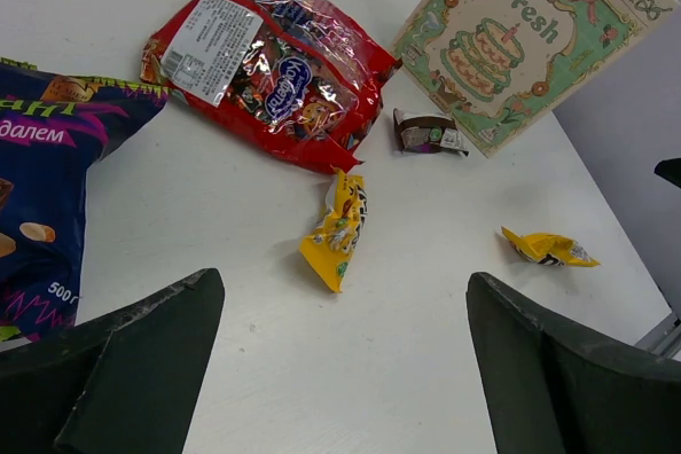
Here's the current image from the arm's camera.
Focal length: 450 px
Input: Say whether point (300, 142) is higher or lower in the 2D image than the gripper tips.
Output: Higher.
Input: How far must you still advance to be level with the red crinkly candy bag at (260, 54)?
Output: Around 32.1 cm.
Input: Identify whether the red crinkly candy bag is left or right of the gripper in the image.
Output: Left.
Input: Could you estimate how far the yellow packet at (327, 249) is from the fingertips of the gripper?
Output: Around 25.4 cm.
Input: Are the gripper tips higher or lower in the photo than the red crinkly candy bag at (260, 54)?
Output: Lower.
